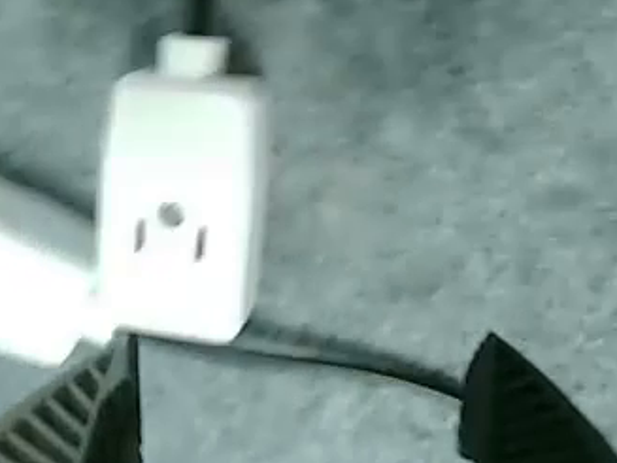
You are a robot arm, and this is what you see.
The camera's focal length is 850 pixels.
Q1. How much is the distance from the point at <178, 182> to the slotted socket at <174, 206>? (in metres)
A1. It comes to 0.005 metres.

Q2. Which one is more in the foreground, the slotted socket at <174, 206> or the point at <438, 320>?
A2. The slotted socket at <174, 206> is closer to the camera.

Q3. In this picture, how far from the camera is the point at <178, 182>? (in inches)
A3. It's 6.2 inches away.

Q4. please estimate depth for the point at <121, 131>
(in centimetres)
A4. Roughly 15.7 centimetres from the viewpoint.

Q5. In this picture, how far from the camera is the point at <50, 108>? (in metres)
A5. 0.185 metres, roughly.

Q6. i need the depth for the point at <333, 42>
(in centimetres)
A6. Roughly 16.8 centimetres.

